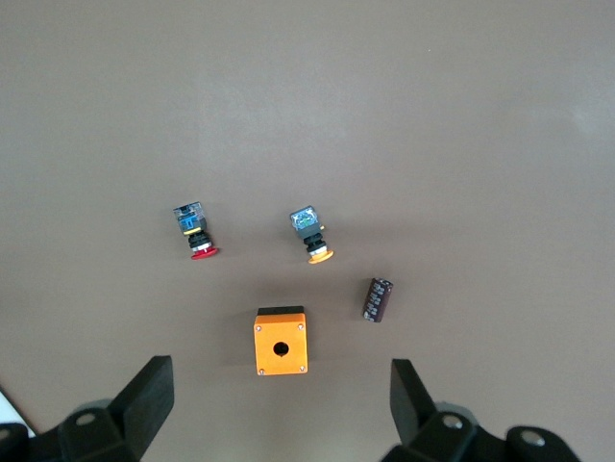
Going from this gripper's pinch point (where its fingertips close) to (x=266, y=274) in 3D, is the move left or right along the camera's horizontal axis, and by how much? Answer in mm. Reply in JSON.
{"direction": "left", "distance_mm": 55}

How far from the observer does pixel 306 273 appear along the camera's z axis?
0.570m

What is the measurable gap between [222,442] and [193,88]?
0.560 meters

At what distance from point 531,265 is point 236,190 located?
0.473 meters

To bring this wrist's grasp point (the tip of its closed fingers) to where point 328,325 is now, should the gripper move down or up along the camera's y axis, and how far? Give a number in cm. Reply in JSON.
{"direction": "down", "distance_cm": 8.7}

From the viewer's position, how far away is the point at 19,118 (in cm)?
51.4

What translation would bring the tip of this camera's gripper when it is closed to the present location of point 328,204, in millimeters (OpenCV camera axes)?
(38, -101, 390)

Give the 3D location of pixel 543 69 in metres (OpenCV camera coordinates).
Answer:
(0.338, -0.235, 0.532)

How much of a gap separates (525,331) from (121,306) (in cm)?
64.4

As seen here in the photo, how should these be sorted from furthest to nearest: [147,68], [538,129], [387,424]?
1. [387,424]
2. [538,129]
3. [147,68]

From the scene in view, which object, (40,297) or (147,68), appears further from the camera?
(40,297)

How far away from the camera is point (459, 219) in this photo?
1.857 feet

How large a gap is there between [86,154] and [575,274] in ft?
2.516

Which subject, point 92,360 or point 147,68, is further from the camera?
point 92,360

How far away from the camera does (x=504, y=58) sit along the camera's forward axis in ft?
1.730

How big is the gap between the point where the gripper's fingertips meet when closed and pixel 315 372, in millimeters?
467

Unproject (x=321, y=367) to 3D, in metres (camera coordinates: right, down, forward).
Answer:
(0.019, 0.217, 0.599)

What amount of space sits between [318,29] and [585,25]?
38.0cm

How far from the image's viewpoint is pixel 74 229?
1.784ft

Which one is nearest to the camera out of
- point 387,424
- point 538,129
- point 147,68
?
point 147,68

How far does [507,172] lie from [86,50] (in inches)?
24.62

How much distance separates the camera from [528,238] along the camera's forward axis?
0.576m

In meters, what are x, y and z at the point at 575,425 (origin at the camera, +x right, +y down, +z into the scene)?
(0.459, 0.334, 0.638)

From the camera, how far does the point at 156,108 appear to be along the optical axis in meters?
0.519

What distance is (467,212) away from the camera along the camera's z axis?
22.22 inches

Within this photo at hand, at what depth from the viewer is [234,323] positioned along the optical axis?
58.0 centimetres

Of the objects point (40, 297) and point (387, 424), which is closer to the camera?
point (40, 297)
